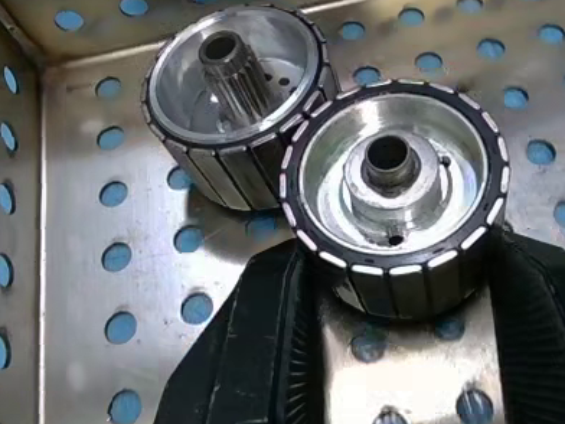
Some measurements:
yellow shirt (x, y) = Yellow shirt not found
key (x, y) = No key in view
